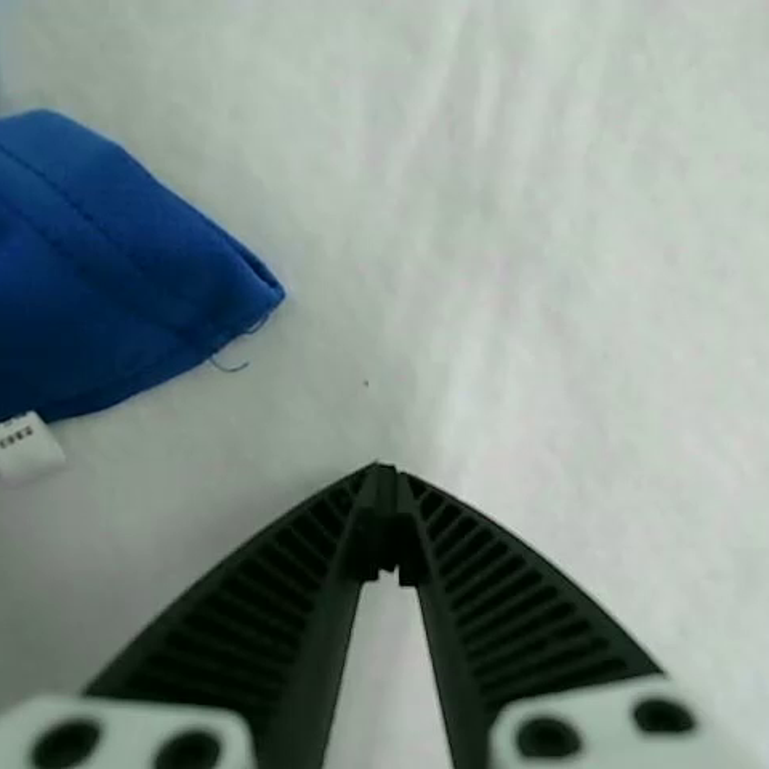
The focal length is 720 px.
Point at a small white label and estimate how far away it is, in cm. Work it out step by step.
Location: (20, 447)
Opposite edges: (12, 419), (34, 476)
Apparent size = √((34 - 12)² + (476 - 419)²) = 61 px
Real size ≈ 1.2 cm
Depth = focal length · real size / apparent size = 720 · 1.2 / 61 = 14.2 cm
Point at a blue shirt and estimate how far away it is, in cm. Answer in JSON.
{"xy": [64, 273], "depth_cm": 10.8}
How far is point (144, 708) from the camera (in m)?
0.07
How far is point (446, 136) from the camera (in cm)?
12.8
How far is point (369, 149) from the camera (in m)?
0.13
